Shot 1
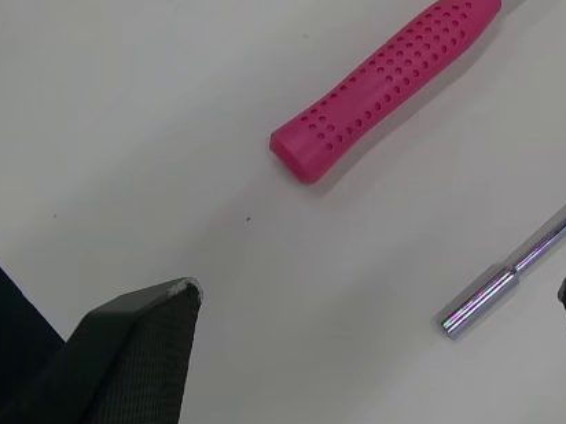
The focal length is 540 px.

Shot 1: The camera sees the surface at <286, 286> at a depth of 22.1 cm.
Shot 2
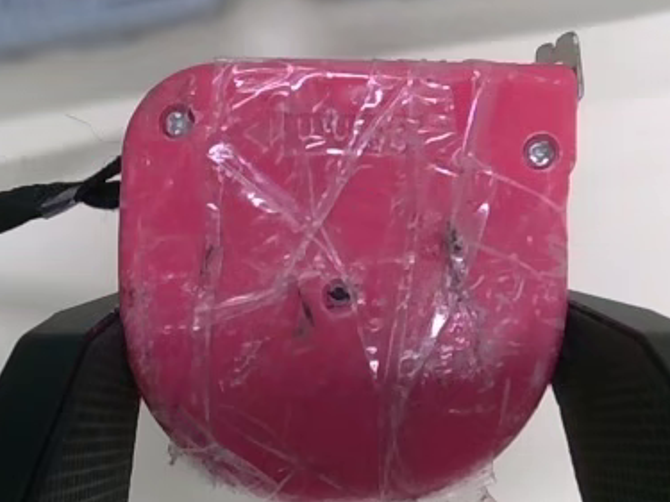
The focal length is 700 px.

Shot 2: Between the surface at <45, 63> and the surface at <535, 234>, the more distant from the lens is the surface at <45, 63>.
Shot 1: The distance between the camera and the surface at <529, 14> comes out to 22.9 cm.
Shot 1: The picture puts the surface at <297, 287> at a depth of 22.1 cm.
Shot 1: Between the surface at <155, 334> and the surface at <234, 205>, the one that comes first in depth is the surface at <155, 334>.
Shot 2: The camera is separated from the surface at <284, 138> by 8.7 cm.
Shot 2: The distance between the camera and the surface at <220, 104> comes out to 8.7 cm.
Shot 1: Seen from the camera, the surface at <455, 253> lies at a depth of 21.7 cm.
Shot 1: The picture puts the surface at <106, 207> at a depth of 23.2 cm.
